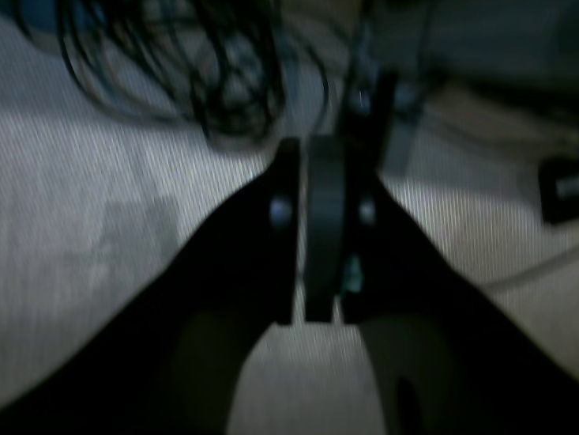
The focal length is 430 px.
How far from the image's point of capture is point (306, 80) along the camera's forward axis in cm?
67.7

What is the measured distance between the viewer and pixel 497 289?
0.83 m

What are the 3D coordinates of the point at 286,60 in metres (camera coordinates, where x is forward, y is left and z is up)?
(0.667, 0.004, 0.247)

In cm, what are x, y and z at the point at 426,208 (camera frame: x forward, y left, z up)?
(77.3, -25.4, 1.7)

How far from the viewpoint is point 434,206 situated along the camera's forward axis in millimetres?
772

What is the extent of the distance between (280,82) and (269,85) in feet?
0.06

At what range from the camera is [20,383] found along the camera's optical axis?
83.4 cm

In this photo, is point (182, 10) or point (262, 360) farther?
point (262, 360)

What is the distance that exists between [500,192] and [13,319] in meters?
0.90

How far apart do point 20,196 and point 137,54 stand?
0.975 ft

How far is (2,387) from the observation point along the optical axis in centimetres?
83.4

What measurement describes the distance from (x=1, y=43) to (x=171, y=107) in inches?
9.88

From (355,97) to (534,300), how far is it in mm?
573

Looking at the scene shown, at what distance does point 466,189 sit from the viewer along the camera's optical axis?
76.4 cm

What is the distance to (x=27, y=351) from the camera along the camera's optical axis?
0.81 meters

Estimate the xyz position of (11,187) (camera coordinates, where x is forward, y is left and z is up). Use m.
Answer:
(0.712, 0.438, 0.049)

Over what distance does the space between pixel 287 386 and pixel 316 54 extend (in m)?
0.64

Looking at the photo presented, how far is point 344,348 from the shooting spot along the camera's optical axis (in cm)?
86.7

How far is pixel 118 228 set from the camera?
74.2 centimetres
